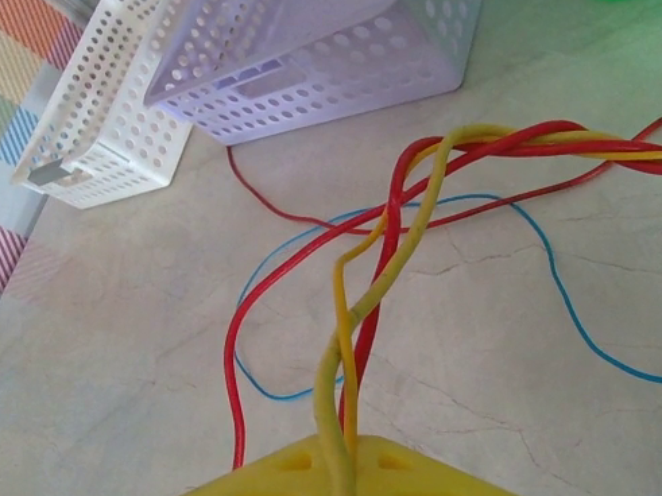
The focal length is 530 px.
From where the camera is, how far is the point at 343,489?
68mm

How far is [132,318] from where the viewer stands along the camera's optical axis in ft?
1.499

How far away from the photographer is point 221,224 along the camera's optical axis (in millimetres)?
432

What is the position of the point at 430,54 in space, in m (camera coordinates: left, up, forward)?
(-0.056, 0.109, 0.302)

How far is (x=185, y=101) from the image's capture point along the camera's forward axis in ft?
1.327

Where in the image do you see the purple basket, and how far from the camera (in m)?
(317, 34), 0.298 m

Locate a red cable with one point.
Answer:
[371,316]

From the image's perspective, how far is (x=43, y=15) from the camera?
82.4 centimetres

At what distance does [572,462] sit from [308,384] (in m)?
0.146

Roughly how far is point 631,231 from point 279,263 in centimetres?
21.5

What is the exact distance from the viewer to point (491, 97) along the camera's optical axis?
30.9 centimetres

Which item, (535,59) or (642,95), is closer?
(642,95)

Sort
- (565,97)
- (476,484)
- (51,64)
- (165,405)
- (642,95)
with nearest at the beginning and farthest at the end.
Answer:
(476,484)
(642,95)
(565,97)
(165,405)
(51,64)

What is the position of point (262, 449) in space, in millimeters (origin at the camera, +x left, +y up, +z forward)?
(39, -116, 300)

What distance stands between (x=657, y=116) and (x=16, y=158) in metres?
0.812

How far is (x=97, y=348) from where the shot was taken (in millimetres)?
472

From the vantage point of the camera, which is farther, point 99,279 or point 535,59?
point 99,279

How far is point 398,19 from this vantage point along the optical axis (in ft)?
0.911

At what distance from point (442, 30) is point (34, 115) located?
716 mm
